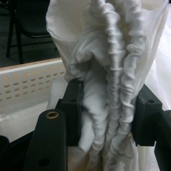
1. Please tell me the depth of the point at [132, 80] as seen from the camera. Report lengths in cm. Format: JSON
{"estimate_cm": 7.4}
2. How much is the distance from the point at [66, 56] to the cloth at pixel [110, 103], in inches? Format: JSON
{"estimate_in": 1.7}
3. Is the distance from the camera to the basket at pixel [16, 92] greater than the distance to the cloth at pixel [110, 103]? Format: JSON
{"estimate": true}
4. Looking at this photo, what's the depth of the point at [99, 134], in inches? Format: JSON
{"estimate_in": 3.3}
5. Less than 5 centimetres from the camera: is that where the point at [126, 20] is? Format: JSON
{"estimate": false}
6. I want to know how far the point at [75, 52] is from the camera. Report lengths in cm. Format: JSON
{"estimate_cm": 9.0}
